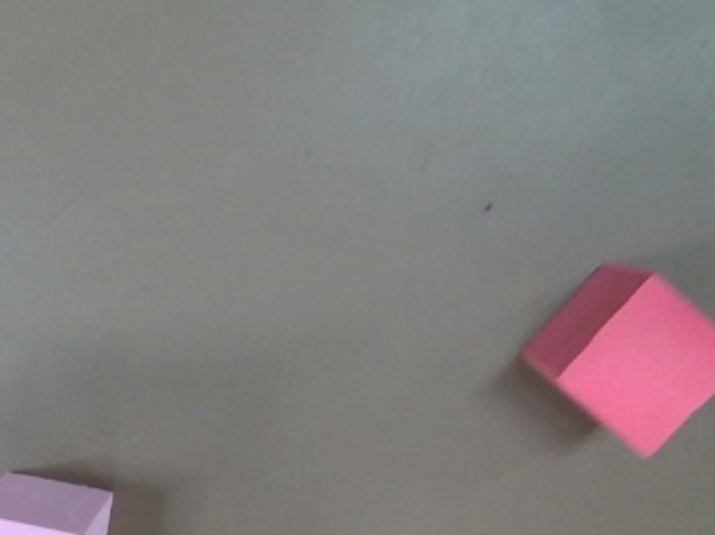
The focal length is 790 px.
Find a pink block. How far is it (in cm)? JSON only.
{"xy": [630, 348], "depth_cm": 34.9}
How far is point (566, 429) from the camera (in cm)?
41.9
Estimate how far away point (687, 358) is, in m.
0.35
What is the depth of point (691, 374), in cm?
34.9
